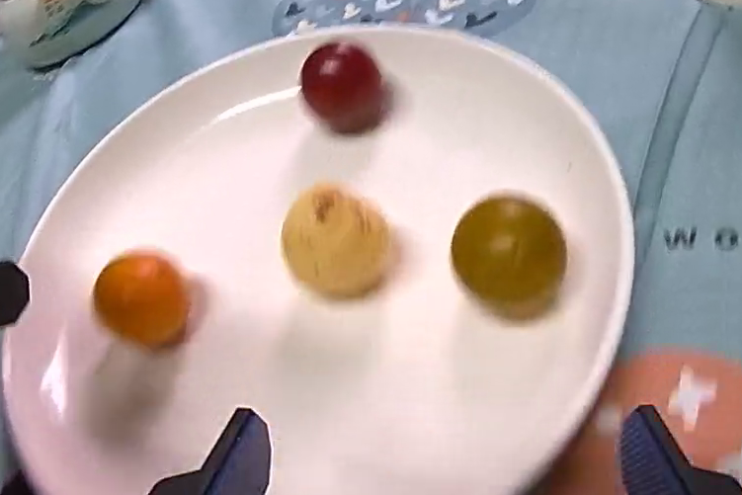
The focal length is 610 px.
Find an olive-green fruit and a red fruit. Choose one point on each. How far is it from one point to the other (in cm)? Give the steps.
Olive-green fruit: pixel (509, 256), depth ≈ 18.6 cm
Red fruit: pixel (341, 86), depth ≈ 25.2 cm
Difference in the image plane ≈ 9.8 cm
Depth difference = 25.2 − 18.6 = 6.6 cm
Total distance = √(difference in the image plane² + depth difference²) = √(9.8² + 6.6²) = 11.8 cm
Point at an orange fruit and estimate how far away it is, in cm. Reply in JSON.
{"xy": [141, 298], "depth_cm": 20.2}
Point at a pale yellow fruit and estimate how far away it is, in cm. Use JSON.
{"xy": [336, 241], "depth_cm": 20.3}
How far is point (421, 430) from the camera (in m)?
0.190
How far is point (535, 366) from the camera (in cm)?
19.3
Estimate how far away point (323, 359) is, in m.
0.212
